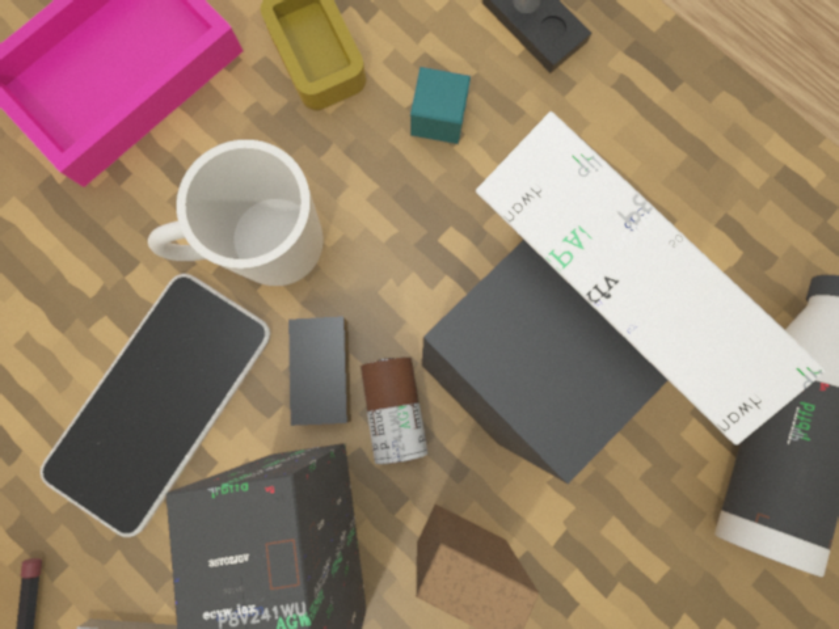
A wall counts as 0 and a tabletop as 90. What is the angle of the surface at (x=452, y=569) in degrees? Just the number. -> 90
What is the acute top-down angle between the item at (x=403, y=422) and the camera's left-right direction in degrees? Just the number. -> 80
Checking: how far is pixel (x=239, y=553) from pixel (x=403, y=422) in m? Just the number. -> 0.149
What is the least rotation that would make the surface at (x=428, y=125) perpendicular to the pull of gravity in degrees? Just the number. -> 90
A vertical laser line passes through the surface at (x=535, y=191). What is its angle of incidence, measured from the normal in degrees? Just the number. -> 18
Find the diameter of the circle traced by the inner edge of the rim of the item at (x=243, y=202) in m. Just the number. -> 0.063
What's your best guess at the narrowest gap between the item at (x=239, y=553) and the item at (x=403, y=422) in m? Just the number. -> 0.018
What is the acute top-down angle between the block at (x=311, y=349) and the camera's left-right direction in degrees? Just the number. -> 87
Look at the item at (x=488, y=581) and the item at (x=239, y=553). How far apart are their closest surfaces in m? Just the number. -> 0.037
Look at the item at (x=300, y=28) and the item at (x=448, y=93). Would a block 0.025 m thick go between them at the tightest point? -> Yes
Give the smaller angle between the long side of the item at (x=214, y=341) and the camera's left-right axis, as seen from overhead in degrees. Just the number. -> 58
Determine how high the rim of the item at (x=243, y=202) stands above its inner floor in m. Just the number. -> 0.072
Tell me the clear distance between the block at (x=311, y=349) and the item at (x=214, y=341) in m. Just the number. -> 0.017
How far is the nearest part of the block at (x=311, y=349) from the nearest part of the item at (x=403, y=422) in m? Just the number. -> 0.009
